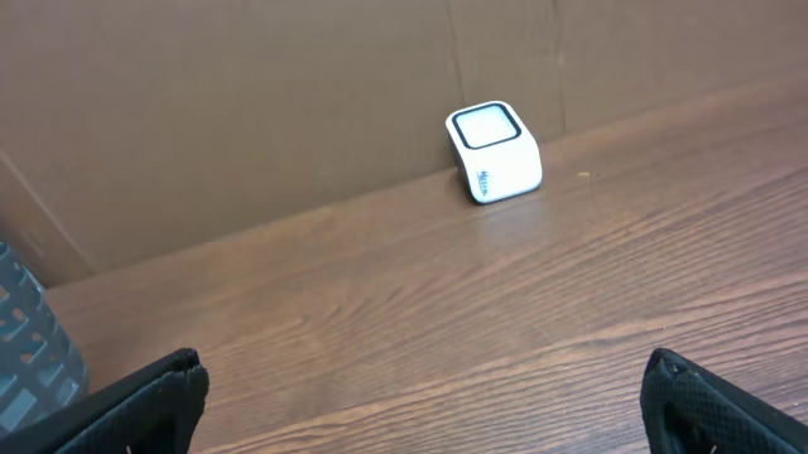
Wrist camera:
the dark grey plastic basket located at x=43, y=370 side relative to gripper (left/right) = Left.
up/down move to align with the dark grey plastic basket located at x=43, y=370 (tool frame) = 154 mm down.
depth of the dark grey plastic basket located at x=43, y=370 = 300 mm.
